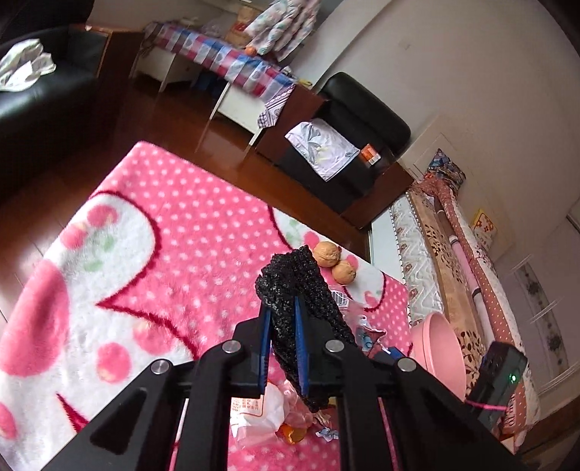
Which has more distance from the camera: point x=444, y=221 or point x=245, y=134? That's point x=245, y=134.
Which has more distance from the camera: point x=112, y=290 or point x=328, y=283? That's point x=328, y=283.
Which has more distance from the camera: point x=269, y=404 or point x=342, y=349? That's point x=269, y=404.
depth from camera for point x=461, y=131 Close to 150.2 cm.
